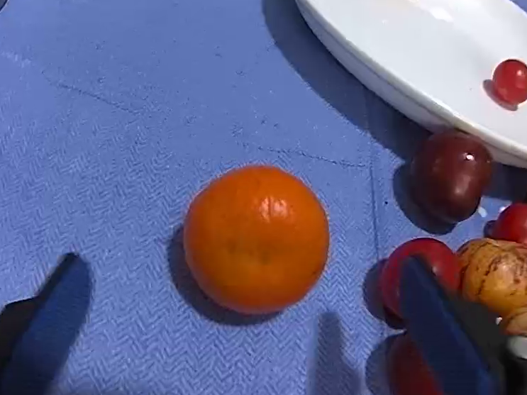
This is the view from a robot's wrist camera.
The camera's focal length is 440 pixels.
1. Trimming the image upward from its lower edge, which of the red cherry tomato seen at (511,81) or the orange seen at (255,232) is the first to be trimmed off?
the orange
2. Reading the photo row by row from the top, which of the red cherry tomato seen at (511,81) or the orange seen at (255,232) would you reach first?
the red cherry tomato
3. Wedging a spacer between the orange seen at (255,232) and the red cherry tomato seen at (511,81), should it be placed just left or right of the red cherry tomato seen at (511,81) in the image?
left
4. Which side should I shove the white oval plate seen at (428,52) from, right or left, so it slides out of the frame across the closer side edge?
left
